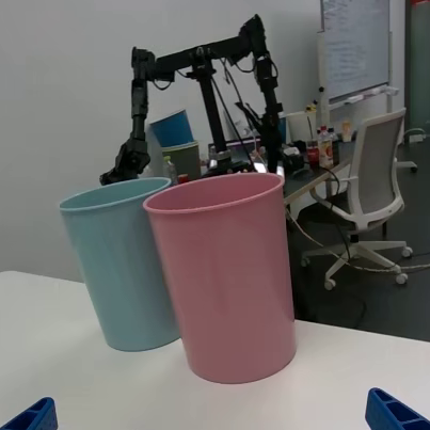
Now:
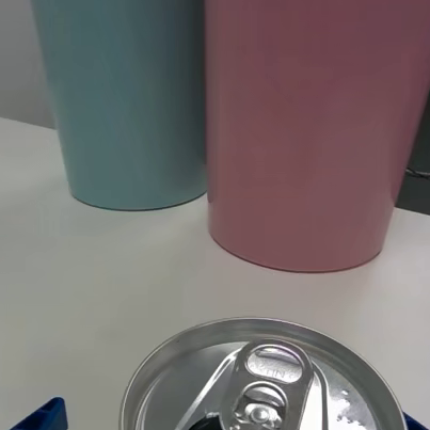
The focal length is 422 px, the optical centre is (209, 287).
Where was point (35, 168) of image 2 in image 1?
[82, 321]
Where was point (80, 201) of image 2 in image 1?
[109, 345]
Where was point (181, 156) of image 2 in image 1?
[166, 312]
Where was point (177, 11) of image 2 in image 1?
[147, 241]
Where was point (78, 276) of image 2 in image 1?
[107, 401]
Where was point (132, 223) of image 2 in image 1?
[141, 359]
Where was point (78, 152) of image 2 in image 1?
[104, 319]
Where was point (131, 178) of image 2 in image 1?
[137, 331]
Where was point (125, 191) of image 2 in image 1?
[135, 338]
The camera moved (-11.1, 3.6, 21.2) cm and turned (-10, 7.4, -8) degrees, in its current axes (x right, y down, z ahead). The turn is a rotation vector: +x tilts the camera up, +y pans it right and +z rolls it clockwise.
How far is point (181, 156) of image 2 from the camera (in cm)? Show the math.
Match in image 1: (166, 312)
Lens distortion: small
Corrected for the turn = (166, 312) rotated by (10, -7.4, 8) degrees = (112, 228)
Disparity in y = 228 - 156 = 72 px
Pixels from centre = 228 - 287 = -59 px
Depth = (focal length · move down - pixels from centre · move ahead) / disparity = (422 · 3.6 - (-59) · 21.2) / 72 = (1519.2 - (-1250.8)) / 72 = 2770 / 72 = 38.5 cm
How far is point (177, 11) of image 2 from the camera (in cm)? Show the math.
Match in image 1: (147, 241)
Lens distortion: too large to triangulate
Estimated depth ≈ 30.8 cm
